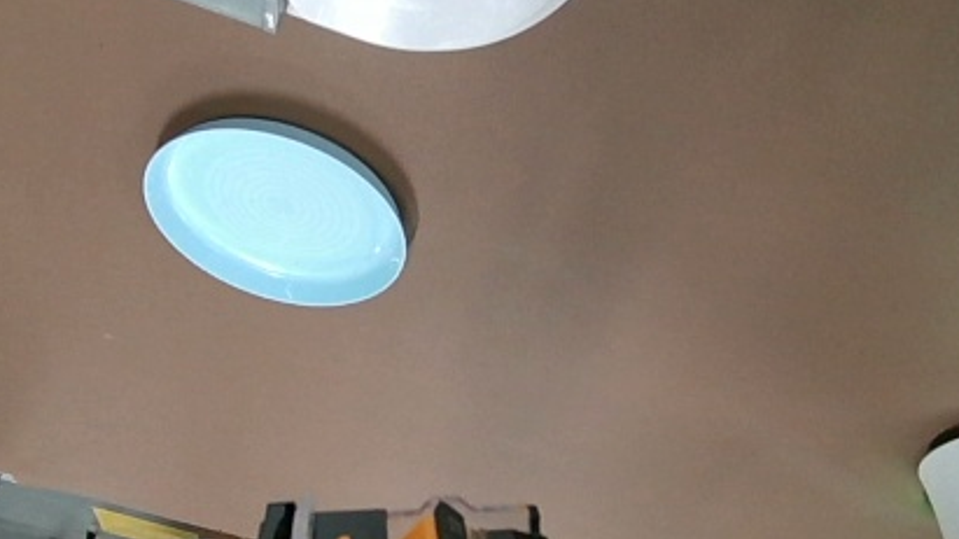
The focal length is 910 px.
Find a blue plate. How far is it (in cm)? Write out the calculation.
Position in the image: (278, 211)
Edges: (147, 167), (408, 255)
Size in the image = √((408 − 147)² + (255 − 167)²) = 275 px
Physical size ≈ 18.8 cm
Depth = focal length × physical size / size in the image = 910 × 18.8 / 275 = 62.2 cm
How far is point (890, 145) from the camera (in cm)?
48.2
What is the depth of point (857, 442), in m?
0.727
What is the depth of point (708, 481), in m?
0.838
